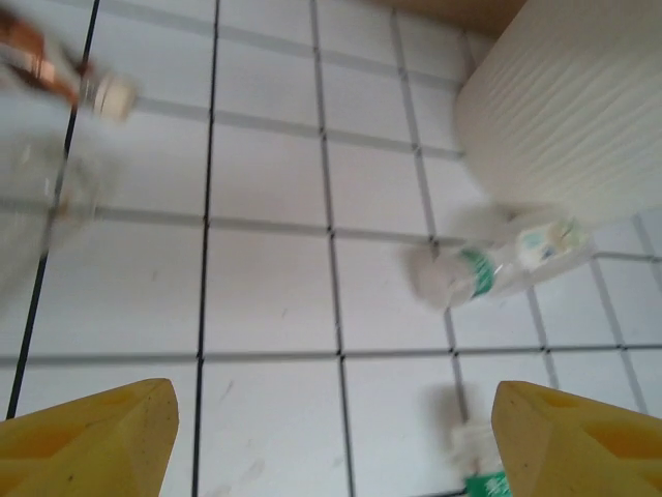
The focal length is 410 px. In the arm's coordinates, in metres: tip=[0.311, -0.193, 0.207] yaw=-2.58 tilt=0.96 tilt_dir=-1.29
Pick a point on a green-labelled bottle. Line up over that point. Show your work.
Green-labelled bottle: at (499, 265)
Where the gripper would land: (220, 429)
Gap right in the image: about 0.198 m
Gap up in the image: about 0.121 m
Image right, in the arm's axes = (cos(yaw), sin(yaw)) = (cos(-2.58), sin(-2.58)) = (-0.846, -0.533)
Image up, in the arm's axes = (-sin(yaw), cos(yaw)) = (0.533, -0.846)
Move = gap right * image right + gap up * image up = 0.198 * (-0.846, -0.533) + 0.121 * (0.533, -0.846) = (-0.103, -0.208) m
Goal = tip + move = (0.311, -0.193) + (-0.103, -0.208) = (0.208, -0.401) m
Length of the move = sqrt((-0.103)^2 + (-0.208)^2) = 0.232 m
Lined up already (within 0.02 m)? 0.232 >= 0.02, so no
